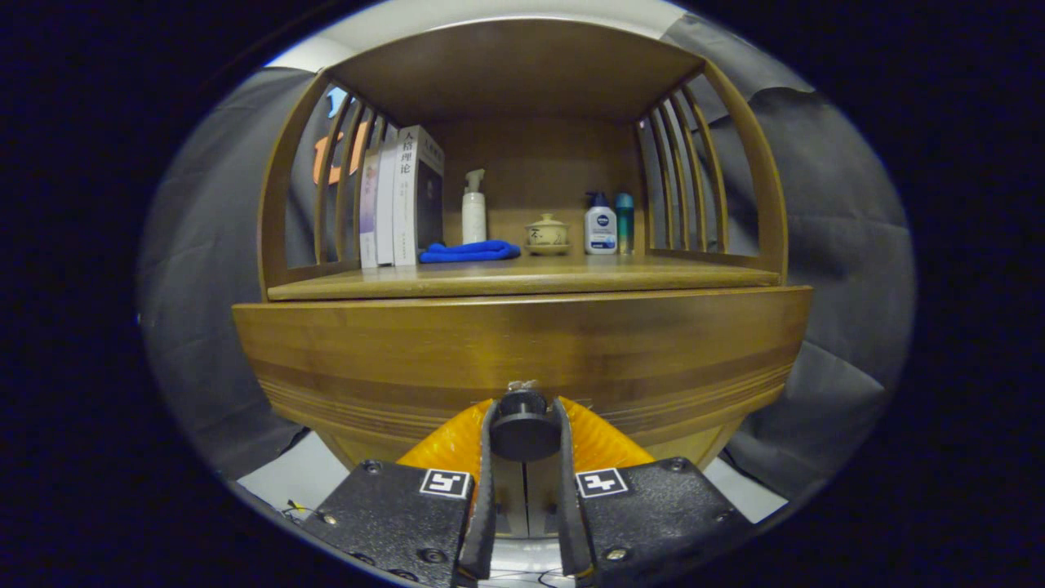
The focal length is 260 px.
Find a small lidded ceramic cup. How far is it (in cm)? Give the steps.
Location: (546, 233)
Edge pixels: (526, 234), (567, 234)
Apparent span = 567 - 526 = 41 px
True span ≈ 7.2 cm
Depth = focal length * true span / apparent span = 260 * 7.2 / 41 = 45.7 cm
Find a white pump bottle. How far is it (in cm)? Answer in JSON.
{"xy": [473, 208], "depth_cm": 45.7}
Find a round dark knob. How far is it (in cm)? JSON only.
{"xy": [523, 427], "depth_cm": 10.3}
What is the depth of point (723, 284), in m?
0.174
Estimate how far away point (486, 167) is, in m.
0.474
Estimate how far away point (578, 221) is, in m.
0.510
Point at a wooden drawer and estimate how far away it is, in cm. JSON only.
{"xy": [522, 351], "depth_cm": 15.5}
